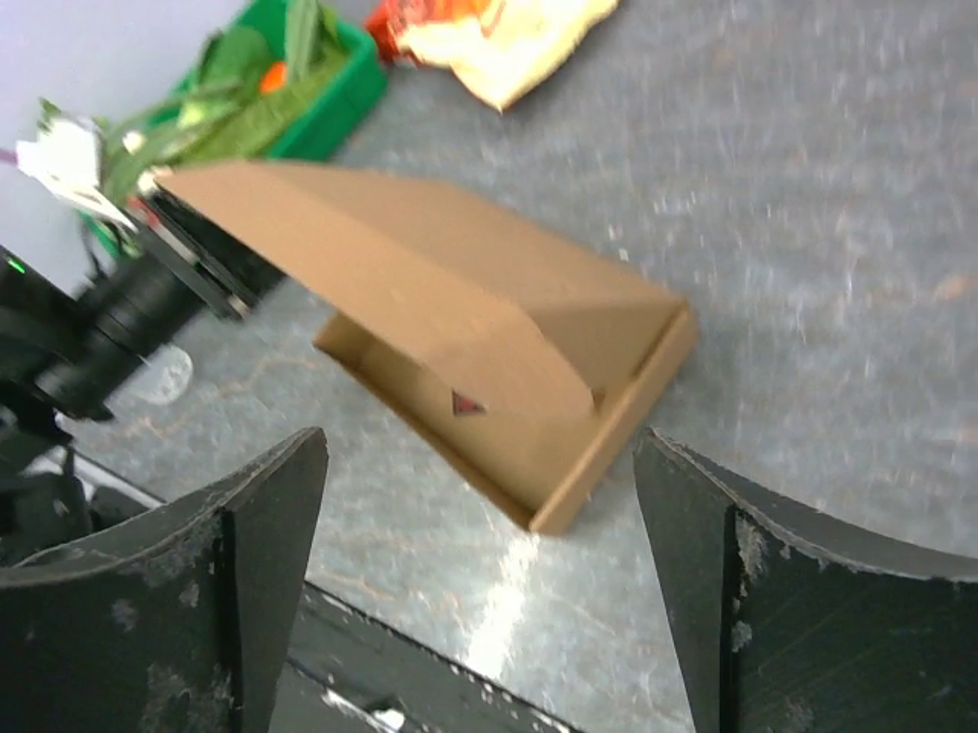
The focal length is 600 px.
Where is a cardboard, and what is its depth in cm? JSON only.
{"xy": [517, 347], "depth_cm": 27.8}
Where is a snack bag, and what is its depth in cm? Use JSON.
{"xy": [500, 46], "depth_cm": 60.1}
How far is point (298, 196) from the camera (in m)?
0.334
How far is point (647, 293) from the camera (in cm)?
37.8
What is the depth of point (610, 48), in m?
0.581
